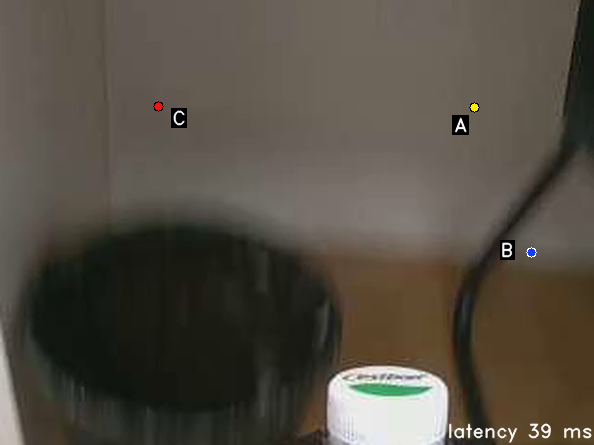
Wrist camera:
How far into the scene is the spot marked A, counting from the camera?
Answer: Approximately 97.8cm.
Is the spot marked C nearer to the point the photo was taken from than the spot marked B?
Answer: Yes.
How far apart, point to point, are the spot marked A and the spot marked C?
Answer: Approximately 41.0cm.
